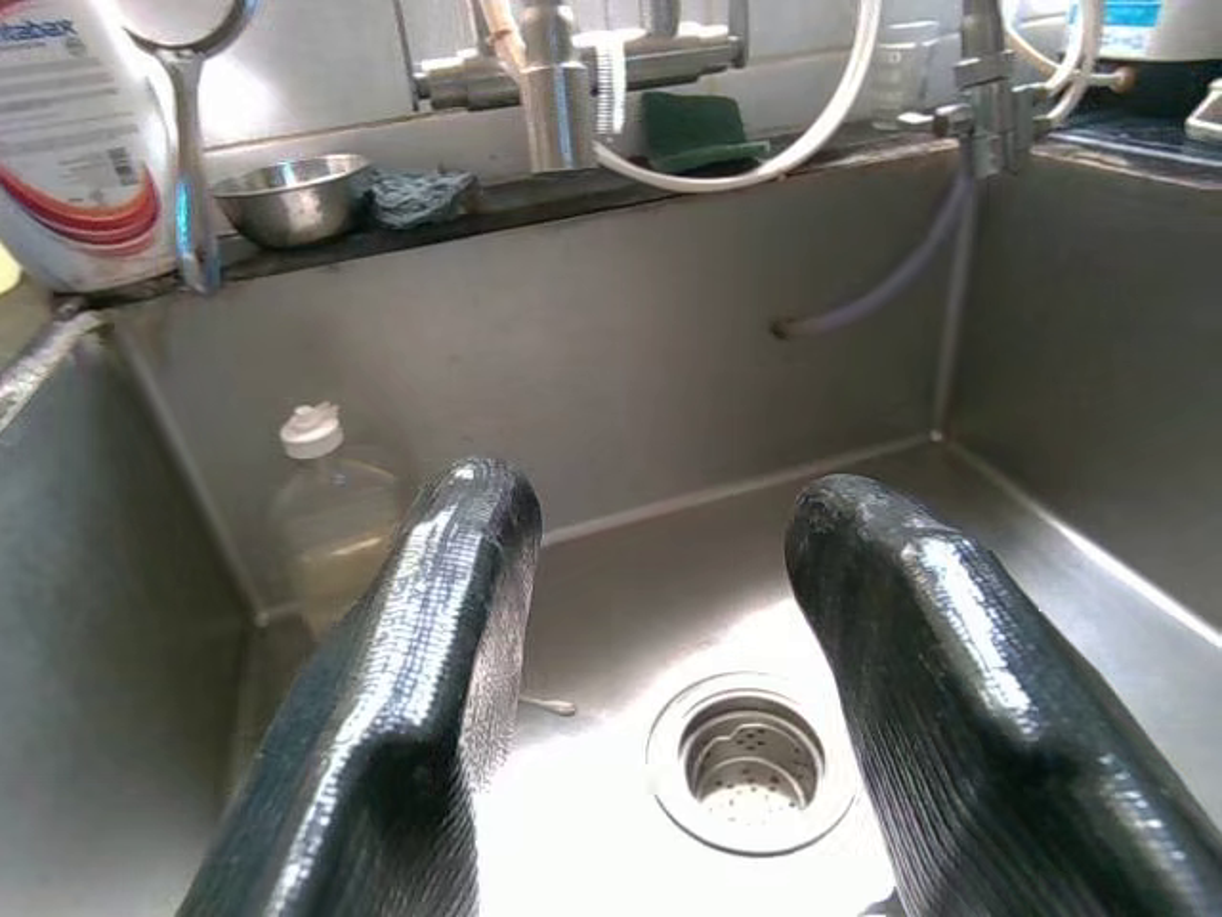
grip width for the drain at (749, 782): 10 centimetres
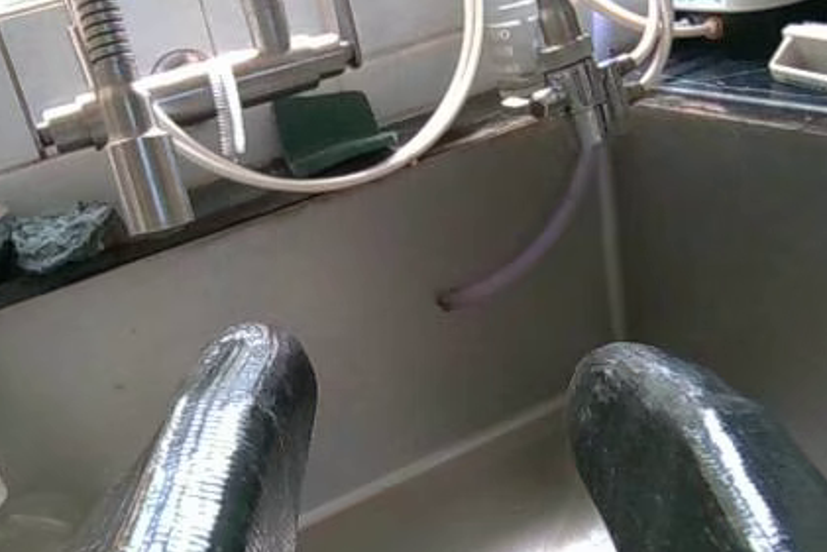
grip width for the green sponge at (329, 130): 6 centimetres
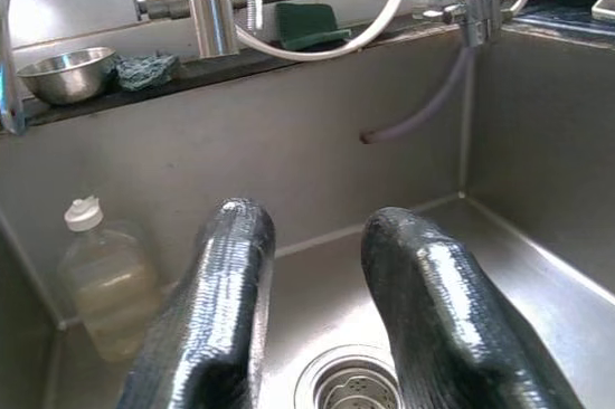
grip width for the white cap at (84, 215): 3 centimetres
